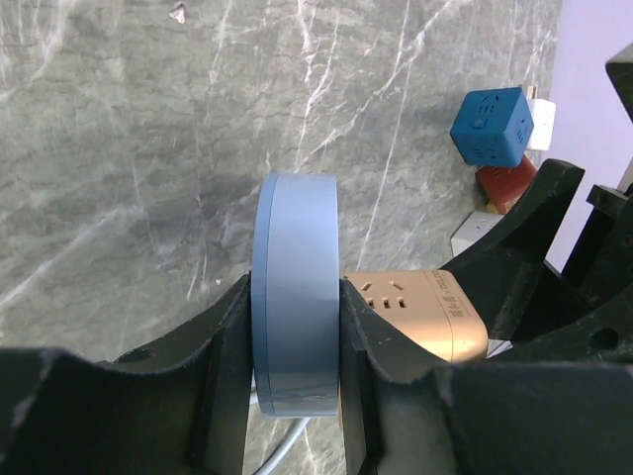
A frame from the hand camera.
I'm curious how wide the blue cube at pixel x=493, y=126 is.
Roughly 8.5 centimetres.

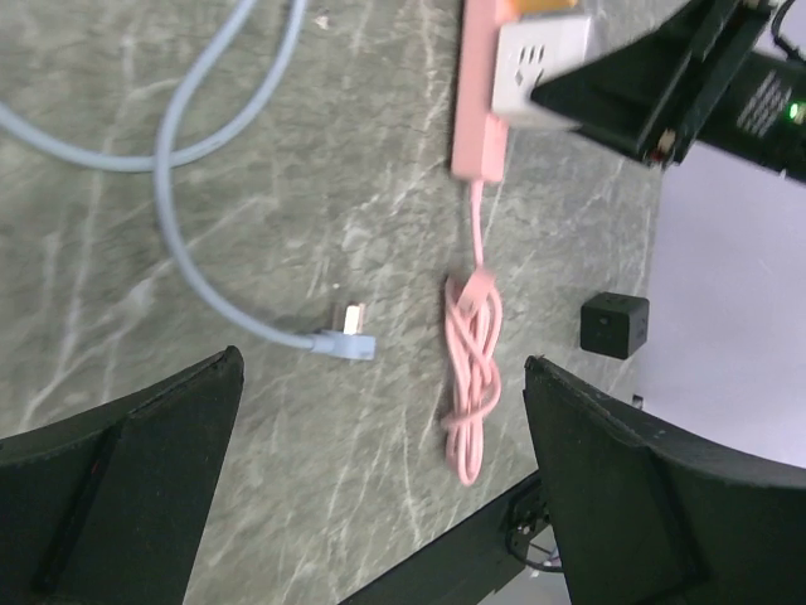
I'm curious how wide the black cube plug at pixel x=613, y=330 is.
Roughly 7.7 centimetres.

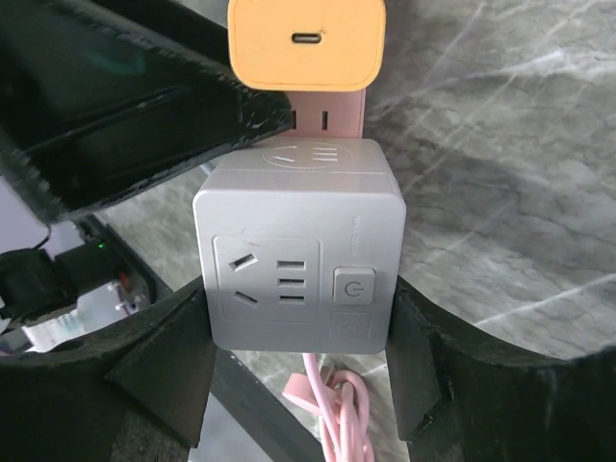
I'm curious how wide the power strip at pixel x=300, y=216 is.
Roughly 5.7 centimetres.

